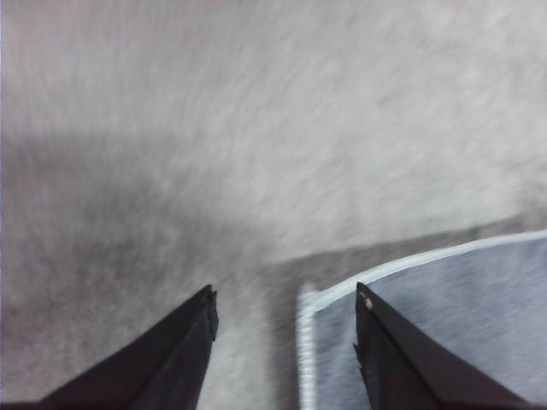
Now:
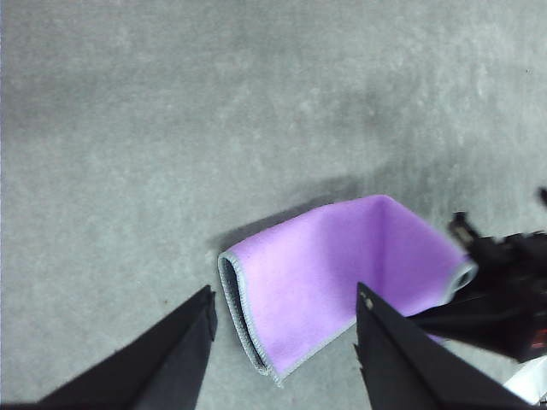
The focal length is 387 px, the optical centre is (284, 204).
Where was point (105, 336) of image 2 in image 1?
out of view
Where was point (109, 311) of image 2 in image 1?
out of view
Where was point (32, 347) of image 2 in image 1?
out of view
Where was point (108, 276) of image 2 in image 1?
out of view
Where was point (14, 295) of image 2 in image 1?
out of view
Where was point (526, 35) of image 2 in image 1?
out of view
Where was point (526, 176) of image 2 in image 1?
out of view
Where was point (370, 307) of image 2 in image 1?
on the gripper
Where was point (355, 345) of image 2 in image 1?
on the gripper
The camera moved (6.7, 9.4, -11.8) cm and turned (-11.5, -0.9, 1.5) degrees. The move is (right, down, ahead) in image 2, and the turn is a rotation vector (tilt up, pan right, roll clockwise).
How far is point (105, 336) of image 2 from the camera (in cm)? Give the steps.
Match in image 1: out of view, so can't triangulate
Depth by eye: about 25.5 cm
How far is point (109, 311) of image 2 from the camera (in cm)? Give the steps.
Match in image 1: out of view, so can't triangulate
Depth by eye: about 25.6 cm
